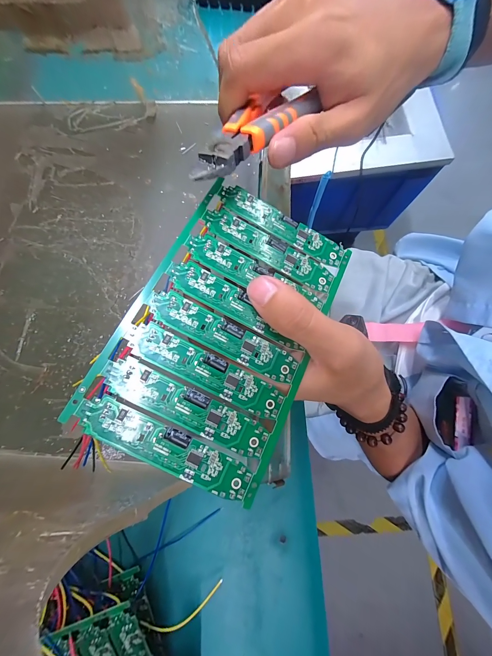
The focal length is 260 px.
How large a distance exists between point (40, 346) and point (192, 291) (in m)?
0.200

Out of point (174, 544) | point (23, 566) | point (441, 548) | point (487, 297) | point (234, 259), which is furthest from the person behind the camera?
point (487, 297)

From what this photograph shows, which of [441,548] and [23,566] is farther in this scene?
[441,548]

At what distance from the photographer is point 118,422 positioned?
0.123 meters

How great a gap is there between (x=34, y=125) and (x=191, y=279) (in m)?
0.340

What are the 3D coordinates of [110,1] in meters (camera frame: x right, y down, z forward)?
(-0.117, -0.282, 0.226)

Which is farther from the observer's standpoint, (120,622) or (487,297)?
(487,297)

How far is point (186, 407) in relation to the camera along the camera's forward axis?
131 mm

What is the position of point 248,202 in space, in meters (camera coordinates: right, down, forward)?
(0.002, -0.080, 0.166)

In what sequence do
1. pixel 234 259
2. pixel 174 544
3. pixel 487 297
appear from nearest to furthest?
pixel 234 259 < pixel 174 544 < pixel 487 297

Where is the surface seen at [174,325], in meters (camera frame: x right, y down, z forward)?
(-0.038, -0.001, 0.138)

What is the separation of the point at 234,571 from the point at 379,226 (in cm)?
97.5

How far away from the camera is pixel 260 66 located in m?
0.143

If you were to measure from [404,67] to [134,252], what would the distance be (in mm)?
252

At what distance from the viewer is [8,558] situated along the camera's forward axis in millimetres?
97

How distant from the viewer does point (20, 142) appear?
0.300 meters

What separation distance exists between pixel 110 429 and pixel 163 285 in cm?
7.5

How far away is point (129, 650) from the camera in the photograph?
6.71 inches

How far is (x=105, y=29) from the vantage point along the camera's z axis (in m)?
0.245

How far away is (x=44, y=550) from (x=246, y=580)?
0.180 metres

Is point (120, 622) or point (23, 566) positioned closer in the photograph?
point (23, 566)

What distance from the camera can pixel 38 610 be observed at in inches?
3.04

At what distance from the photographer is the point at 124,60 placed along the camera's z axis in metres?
0.268
